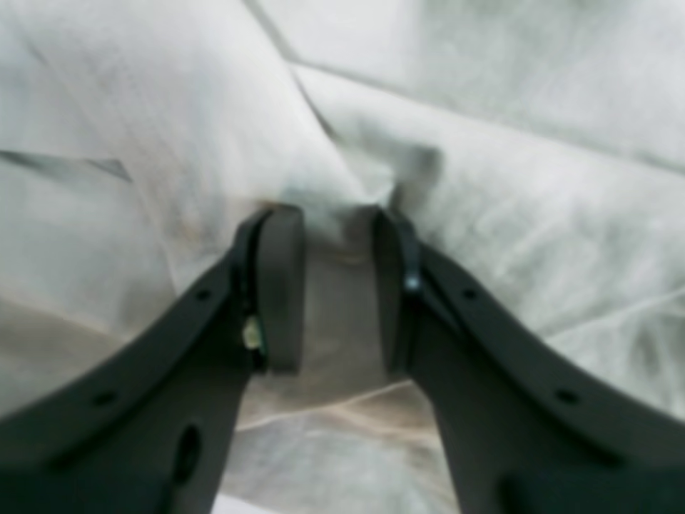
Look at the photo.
distance camera pixel (605, 401)
In centimeters, please. Number only.
5.5

If I'm looking through this camera, how far away is pixel (325, 343), in centimeters? Number only.
12.7

Depth estimate for pixel (282, 119), please. In centimeters, please. Number only.
12.2

Find the distance between pixel (354, 352) and pixel (479, 238). In centimeters, please. Number only.
5.3

Say how far pixel (605, 401) is from pixel (282, 119). In centimeters, please. Number only.
10.8

I'd like the distance from the camera to pixel (354, 352). In centimeters, please. Number only.
12.7

Find the depth of pixel (260, 79). In centimeters, please. Number only.
12.2

